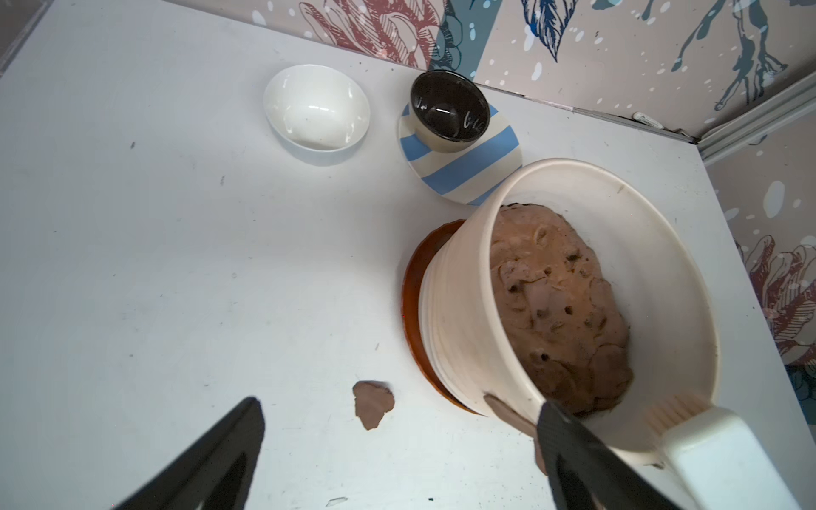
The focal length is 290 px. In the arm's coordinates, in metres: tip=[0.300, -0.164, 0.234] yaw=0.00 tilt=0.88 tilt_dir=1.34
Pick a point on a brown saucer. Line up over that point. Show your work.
Brown saucer: at (415, 282)
Where the gripper would land: (345, 385)
Offset right in the image ≈ 0.072 m
Offset up in the image ≈ 0.102 m
Image right, in the arm's axes = (cos(yaw), sin(yaw)) = (cos(0.00), sin(0.00)) = (1.000, 0.000)
Image up, in the arm's axes = (-sin(yaw), cos(yaw)) = (0.000, 1.000)
Move = offset right × image right + offset up × image up = 0.072 × (1.000, 0.000) + 0.102 × (0.000, 1.000) = (0.072, 0.102) m
Target = tip + move = (0.300, -0.164) + (0.072, 0.102) = (0.372, -0.062) m
Distance to move = √(0.072² + 0.102²) = 0.125 m
Lined up before moving (within 0.02 m)? 0.125 ≥ 0.02, so no
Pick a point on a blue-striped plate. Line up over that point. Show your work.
Blue-striped plate: at (466, 174)
Where the gripper would land: (345, 385)
Offset right in the image ≈ 0.158 m
Offset up in the image ≈ 0.265 m
Image right, in the arm's axes = (cos(yaw), sin(yaw)) = (cos(0.00), sin(0.00)) = (1.000, 0.000)
Image up, in the arm's axes = (-sin(yaw), cos(yaw)) = (0.000, 1.000)
Move = offset right × image right + offset up × image up = 0.158 × (1.000, 0.000) + 0.265 × (0.000, 1.000) = (0.158, 0.265) m
Target = tip + move = (0.300, -0.164) + (0.158, 0.265) = (0.458, 0.101) m
Distance to move = √(0.158² + 0.265²) = 0.309 m
Lined up before moving (within 0.02 m)? 0.309 ≥ 0.02, so no
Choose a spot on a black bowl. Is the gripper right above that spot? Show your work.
Black bowl: at (449, 103)
Where the gripper would land: (345, 385)
Offset right in the image ≈ 0.121 m
Offset up in the image ≈ 0.348 m
Image right, in the arm's axes = (cos(yaw), sin(yaw)) = (cos(0.00), sin(0.00)) = (1.000, 0.000)
Image up, in the arm's axes = (-sin(yaw), cos(yaw)) = (0.000, 1.000)
Move = offset right × image right + offset up × image up = 0.121 × (1.000, 0.000) + 0.348 × (0.000, 1.000) = (0.121, 0.348) m
Target = tip + move = (0.300, -0.164) + (0.121, 0.348) = (0.421, 0.184) m
Distance to move = √(0.121² + 0.348²) = 0.368 m
Lined up (within 0.02 m)? 0.368 ≥ 0.02, so no
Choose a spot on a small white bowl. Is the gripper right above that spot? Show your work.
Small white bowl: at (315, 103)
Where the gripper would land: (345, 385)
Offset right in the image ≈ -0.060 m
Offset up in the image ≈ 0.311 m
Image right, in the arm's axes = (cos(yaw), sin(yaw)) = (cos(0.00), sin(0.00)) = (1.000, 0.000)
Image up, in the arm's axes = (-sin(yaw), cos(yaw)) = (0.000, 1.000)
Move = offset right × image right + offset up × image up = -0.060 × (1.000, 0.000) + 0.311 × (0.000, 1.000) = (-0.060, 0.311) m
Target = tip + move = (0.300, -0.164) + (-0.060, 0.311) = (0.240, 0.147) m
Distance to move = √((-0.060)² + 0.311²) = 0.317 m
Lined up (within 0.02 m)? 0.317 ≥ 0.02, so no
